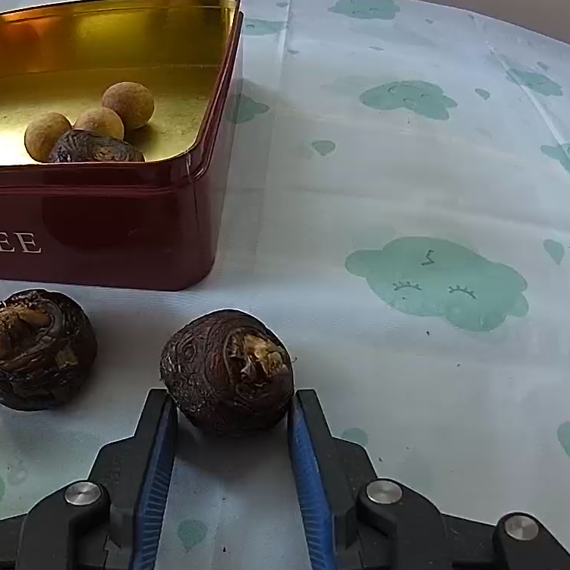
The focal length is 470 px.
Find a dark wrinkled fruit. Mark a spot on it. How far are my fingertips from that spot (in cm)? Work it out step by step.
Where the fingertips would meet: pixel (236, 415), depth ≈ 12.9 cm
Dark wrinkled fruit: pixel (224, 368), depth ≈ 10.9 cm
Ahead = object depth − fingertip depth = 10.9 − 12.9 = -2.0 cm
Right of the fingertips ≈ -0.3 cm
Down from the fingertips ≈ -1.7 cm
Distance = √(ahead² + right² + down²) = √((-2.0)² + (-0.3)² + (-1.7)²) = 2.6 cm
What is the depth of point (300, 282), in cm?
15.9
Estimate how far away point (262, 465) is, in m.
0.12
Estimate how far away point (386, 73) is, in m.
0.27
